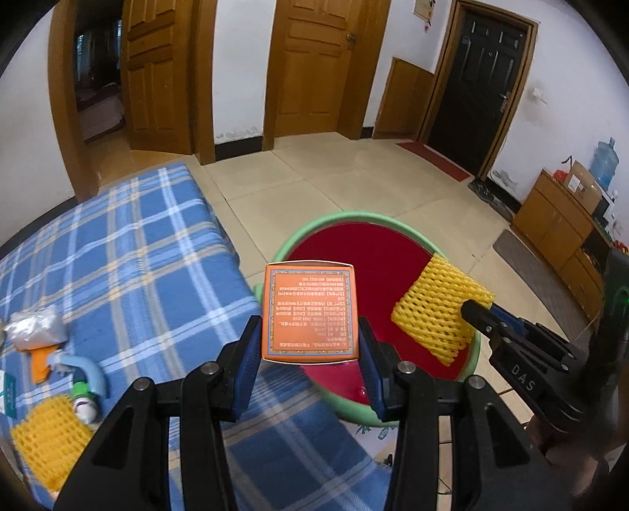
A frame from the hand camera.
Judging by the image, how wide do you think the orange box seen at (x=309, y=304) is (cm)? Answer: 4.3 cm
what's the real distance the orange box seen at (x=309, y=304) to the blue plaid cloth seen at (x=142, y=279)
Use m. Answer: 0.170 m
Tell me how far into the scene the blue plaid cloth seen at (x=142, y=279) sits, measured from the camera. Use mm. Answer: 182 mm
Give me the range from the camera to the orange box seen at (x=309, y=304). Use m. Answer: 0.109 m
